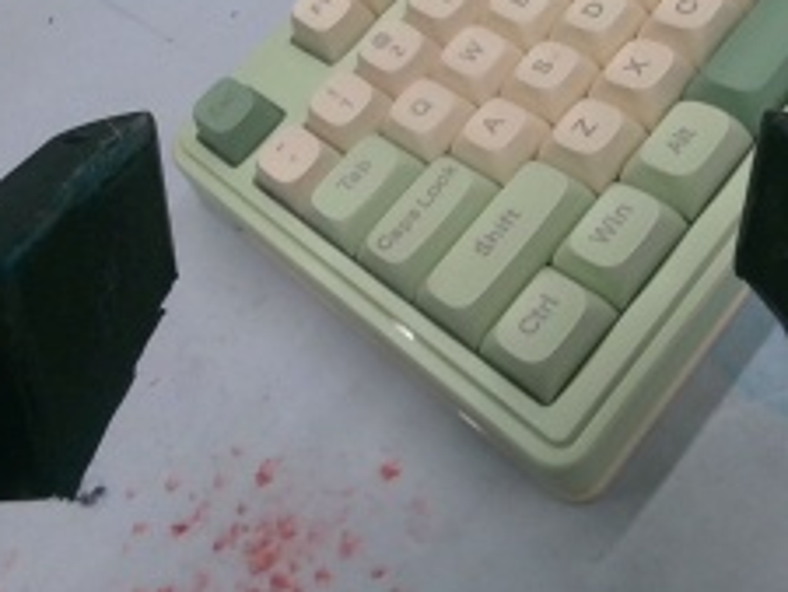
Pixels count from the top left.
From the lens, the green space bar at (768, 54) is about 158 mm away.
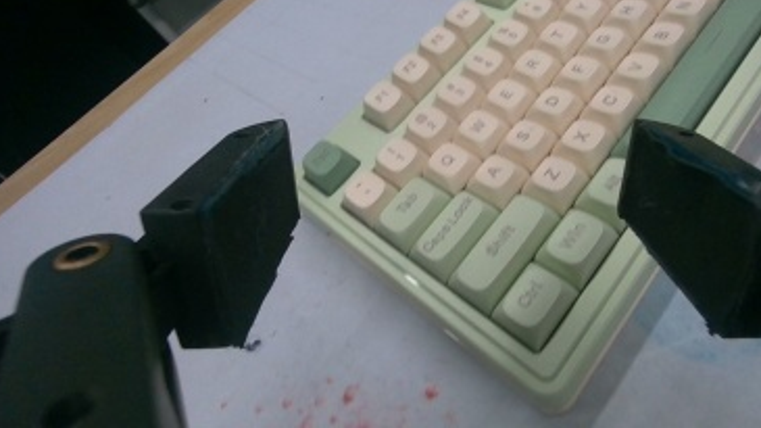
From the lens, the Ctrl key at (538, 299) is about 135 mm away.
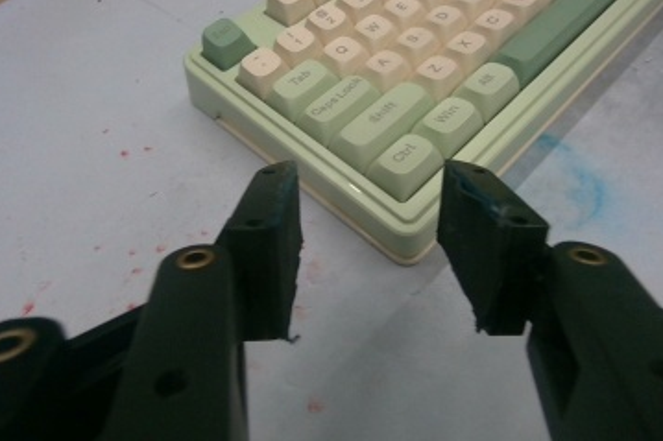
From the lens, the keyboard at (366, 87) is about 154 mm away.
